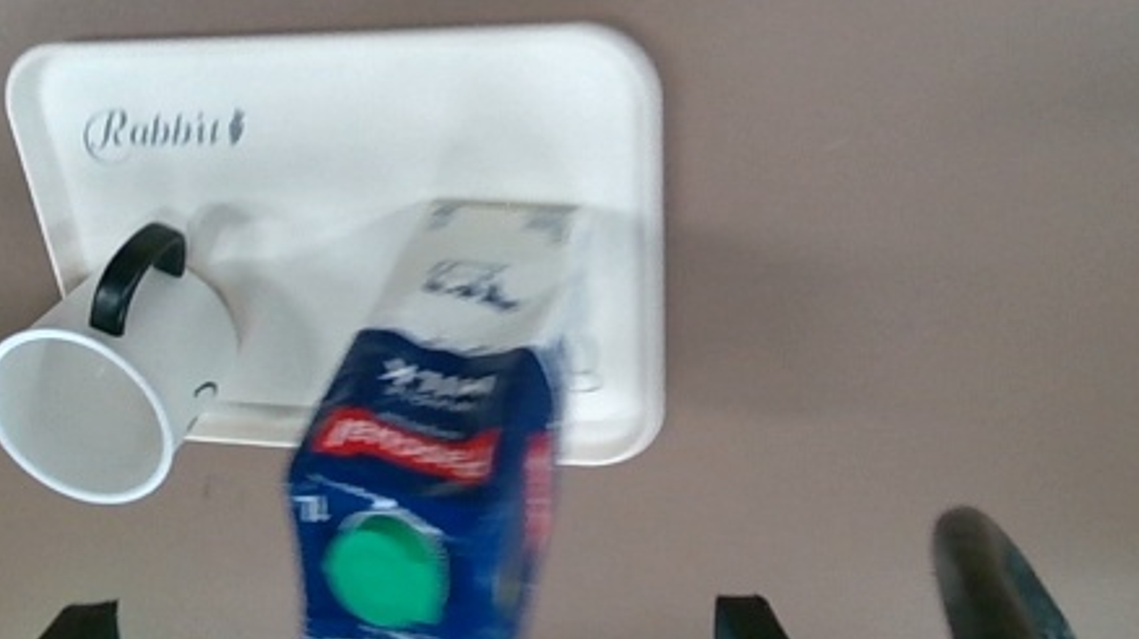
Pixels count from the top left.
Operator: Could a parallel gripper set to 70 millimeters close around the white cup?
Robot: No
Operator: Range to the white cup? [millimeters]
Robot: Around 488 millimeters
